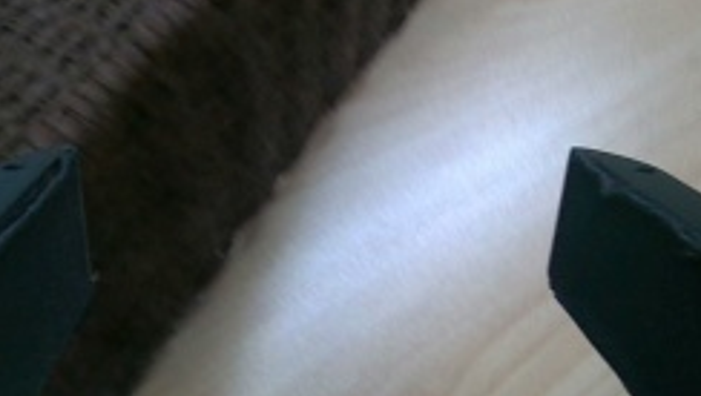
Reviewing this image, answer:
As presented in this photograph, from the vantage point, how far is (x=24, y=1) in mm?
262

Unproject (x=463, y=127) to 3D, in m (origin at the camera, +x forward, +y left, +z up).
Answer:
(0.252, -0.044, 0.028)

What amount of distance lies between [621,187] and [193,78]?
0.345 ft

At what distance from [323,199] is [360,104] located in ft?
0.146

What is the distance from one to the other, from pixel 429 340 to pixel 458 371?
0.045 ft

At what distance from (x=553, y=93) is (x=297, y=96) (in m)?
0.108

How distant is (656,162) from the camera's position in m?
0.251

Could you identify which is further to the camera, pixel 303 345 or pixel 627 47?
pixel 627 47

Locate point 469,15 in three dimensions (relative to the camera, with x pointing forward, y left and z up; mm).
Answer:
(275, -50, 79)

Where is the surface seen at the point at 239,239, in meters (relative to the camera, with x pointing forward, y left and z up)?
(0.226, 0.041, -0.015)

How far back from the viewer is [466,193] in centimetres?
24.0

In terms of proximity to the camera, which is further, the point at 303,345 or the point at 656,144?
the point at 656,144

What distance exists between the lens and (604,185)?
9.6cm

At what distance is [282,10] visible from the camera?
0.596 feet

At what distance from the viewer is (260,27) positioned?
174 mm

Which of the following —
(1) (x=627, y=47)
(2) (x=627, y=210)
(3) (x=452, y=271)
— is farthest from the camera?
(1) (x=627, y=47)

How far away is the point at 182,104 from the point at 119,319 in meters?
0.066

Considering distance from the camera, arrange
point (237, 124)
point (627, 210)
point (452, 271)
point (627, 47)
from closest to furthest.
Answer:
point (627, 210) < point (237, 124) < point (452, 271) < point (627, 47)

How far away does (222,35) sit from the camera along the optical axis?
15.9 cm

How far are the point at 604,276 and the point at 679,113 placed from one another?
19.4 cm

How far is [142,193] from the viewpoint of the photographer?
0.159 meters

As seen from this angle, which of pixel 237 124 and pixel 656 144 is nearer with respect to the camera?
pixel 237 124

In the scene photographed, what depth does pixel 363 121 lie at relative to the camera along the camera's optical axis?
9.84 inches
